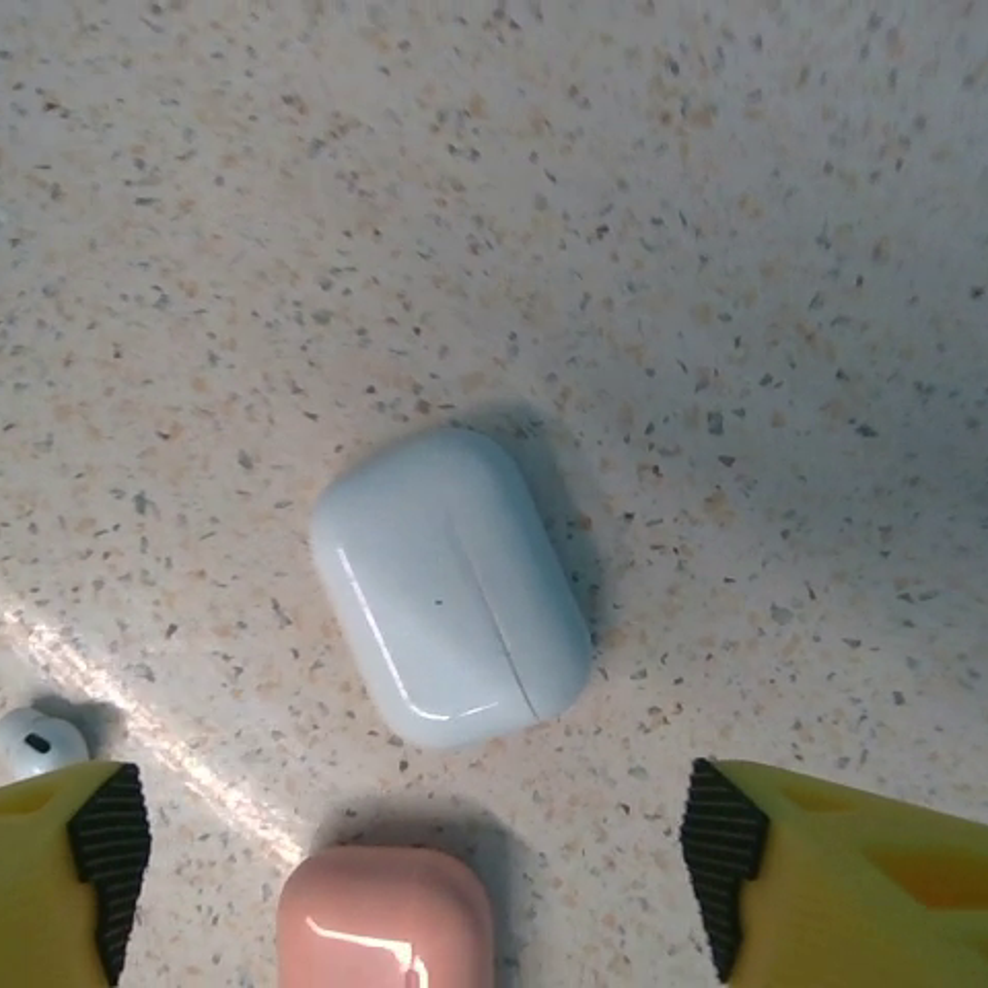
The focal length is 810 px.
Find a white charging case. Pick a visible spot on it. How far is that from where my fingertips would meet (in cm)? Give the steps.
Where the fingertips would meet: pixel (414, 801), depth ≈ 9.3 cm
White charging case: pixel (447, 585), depth ≈ 15.0 cm
Ahead = object depth - fingertip depth = 15.0 - 9.3 = 5.7 cm
Right of the fingertips ≈ 0.7 cm
Down from the fingertips ≈ -1.9 cm
Straight-line distance = sqrt(ahead^2 + right^2 + down^2) = sqrt(5.7^2 + 0.7^2 + (-1.9)^2) = 6.0 cm
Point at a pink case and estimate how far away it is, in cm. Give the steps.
Position in the image: (369, 916)
Opposite edges: (278, 916), (490, 916)
Span in the image = 490 - 278 = 212 px
Actual span ≈ 4.3 cm
Depth = focal length * actual span / span in the image = 810 * 4.3 / 212 = 16.4 cm
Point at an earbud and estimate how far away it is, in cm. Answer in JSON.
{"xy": [40, 742], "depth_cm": 17.4}
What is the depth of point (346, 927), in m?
0.157
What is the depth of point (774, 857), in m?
0.072
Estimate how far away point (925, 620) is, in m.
0.155
